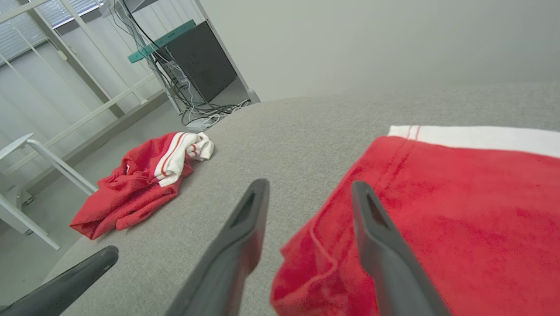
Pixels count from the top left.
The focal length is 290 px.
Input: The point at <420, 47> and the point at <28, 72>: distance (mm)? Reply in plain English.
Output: The distance is about 2974 millimetres.
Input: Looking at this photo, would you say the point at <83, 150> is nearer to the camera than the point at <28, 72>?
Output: No
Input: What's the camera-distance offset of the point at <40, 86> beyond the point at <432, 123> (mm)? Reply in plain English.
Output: It's 2279 millimetres farther away.
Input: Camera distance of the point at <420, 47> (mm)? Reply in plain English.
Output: 571 millimetres from the camera.
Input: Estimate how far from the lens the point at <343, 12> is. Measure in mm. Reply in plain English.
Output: The camera is 648 millimetres from the point at <343, 12>.
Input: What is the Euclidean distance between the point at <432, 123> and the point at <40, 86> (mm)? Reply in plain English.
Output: Around 3154 millimetres, point to point.
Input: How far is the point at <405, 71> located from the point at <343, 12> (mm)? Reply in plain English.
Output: Approximately 192 millimetres.
